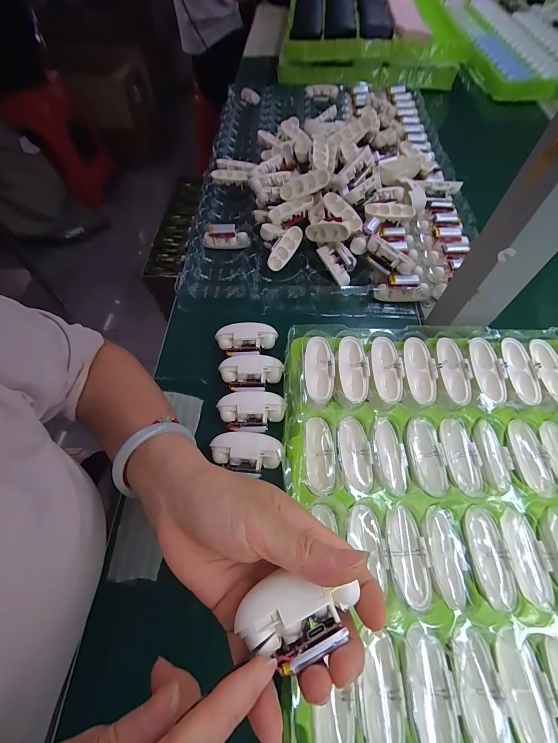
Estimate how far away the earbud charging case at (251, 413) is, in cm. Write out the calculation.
Endpoints: (216, 408), (285, 408)
Actual size ≈ 6.6 cm
Size in the image = 285 - 216 = 69 px
Focal length ≈ 310 px
Depth = focal length * actual size / size in the image = 310 * 6.6 / 69 = 29.7 cm
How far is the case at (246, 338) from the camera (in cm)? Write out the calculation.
Endpoints: (215, 340), (278, 334)
Actual size ≈ 6.9 cm
Size in the image = sqrt((278 - 215)^2 + (340 - 334)^2) = 63 px
Depth = focal length * actual size / size in the image = 310 * 6.9 / 63 = 34.0 cm
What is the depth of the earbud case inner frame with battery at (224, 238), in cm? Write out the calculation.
Endpoints: (203, 239), (250, 239)
Actual size ≈ 6.4 cm
Size in the image = 250 - 203 = 47 px
Depth = focal length * actual size / size in the image = 310 * 6.4 / 47 = 42.2 cm
